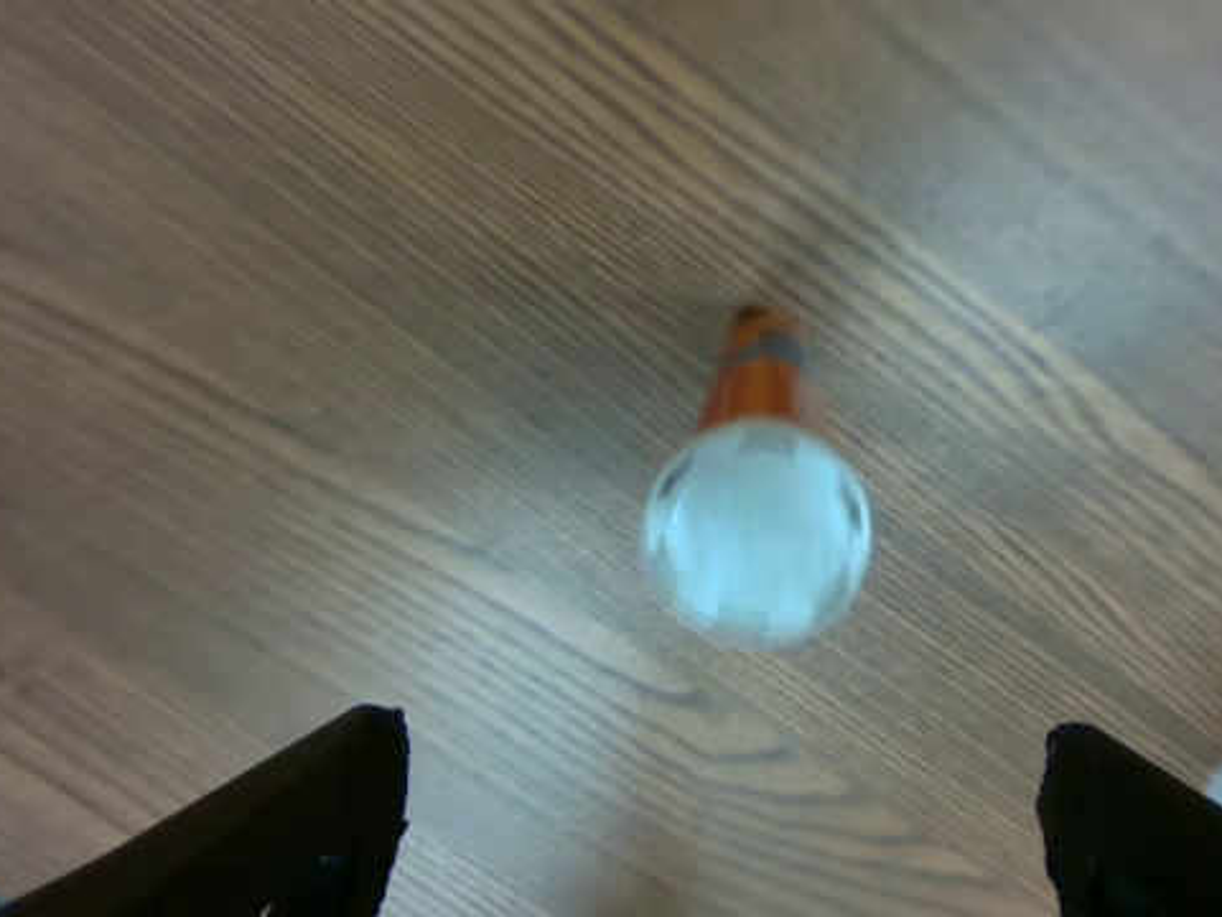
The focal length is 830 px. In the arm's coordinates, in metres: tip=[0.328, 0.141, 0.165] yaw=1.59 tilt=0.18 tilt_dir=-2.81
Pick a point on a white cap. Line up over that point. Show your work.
White cap: at (759, 510)
Going straight down, the gripper lands at: (729, 626)
Offset right in the image ~ 0.003 m
Offset up in the image ~ 0.020 m
Image right, in the arm's axes = (cos(yaw), sin(yaw)) = (cos(1.59), sin(1.59)) = (-0.019, 1.000)
Image up, in the arm's axes = (-sin(yaw), cos(yaw)) = (-1.000, -0.019)
Move = offset right * image right + offset up * image up = 0.003 * (-0.019, 1.000) + 0.020 * (-1.000, -0.019) = (-0.020, 0.003) m
Target = tip + move = (0.328, 0.141) + (-0.020, 0.003) = (0.308, 0.144) m
Length of the move = sqrt((-0.020)**2 + 0.003**2) = 0.02022 m
Lined up to begin with (within 0.02 m)? 0.02022 >= 0.02, so no
